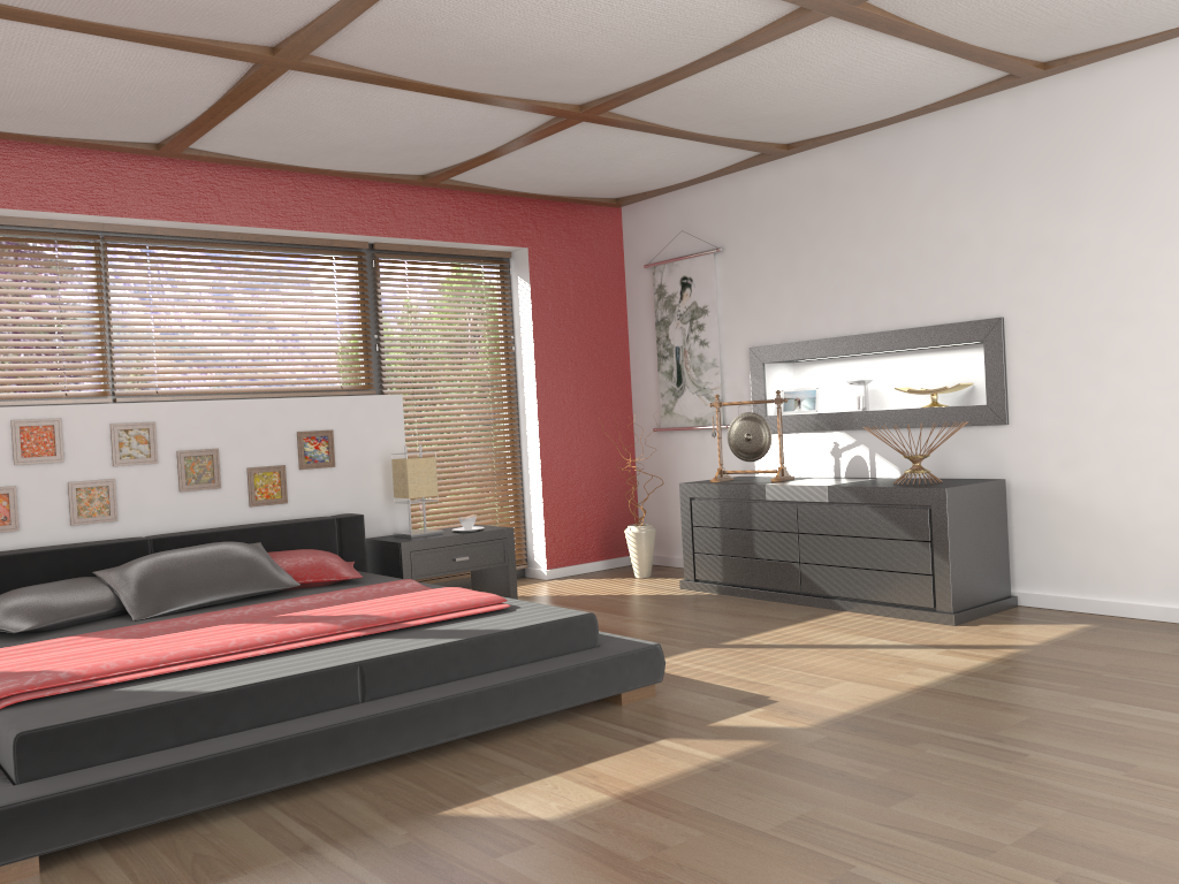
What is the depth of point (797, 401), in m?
5.941
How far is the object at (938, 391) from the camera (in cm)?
529.1
